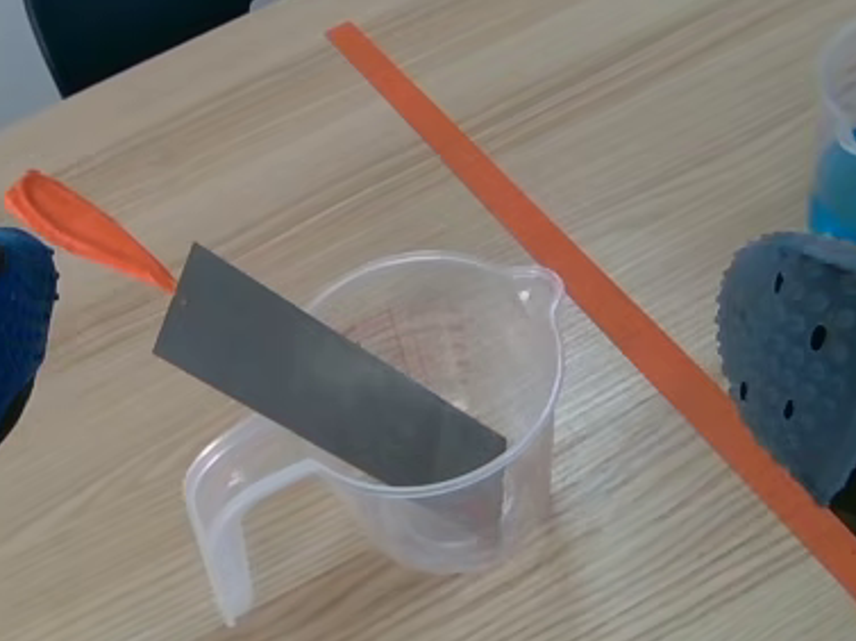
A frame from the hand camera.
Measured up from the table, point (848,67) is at 7 cm.
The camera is 32 cm above the table.
